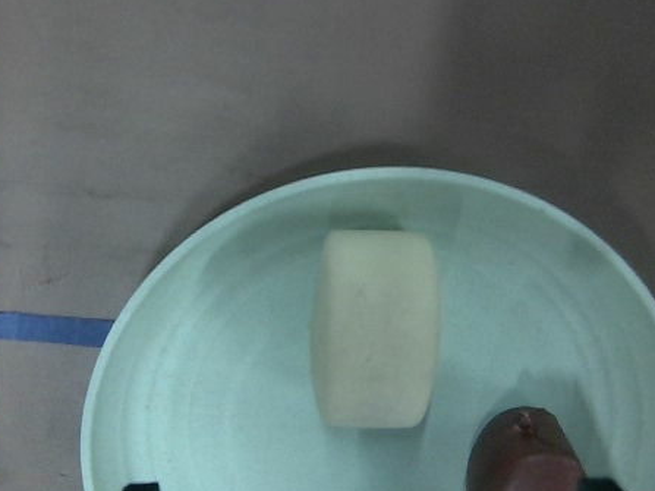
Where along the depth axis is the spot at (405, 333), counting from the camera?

roughly 195 millimetres

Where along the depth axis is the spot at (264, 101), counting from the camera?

roughly 215 millimetres

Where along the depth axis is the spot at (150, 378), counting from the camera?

roughly 228 millimetres

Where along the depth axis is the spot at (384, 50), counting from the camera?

roughly 212 millimetres

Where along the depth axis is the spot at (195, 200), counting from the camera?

roughly 222 millimetres

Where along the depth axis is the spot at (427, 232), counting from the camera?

roughly 219 millimetres

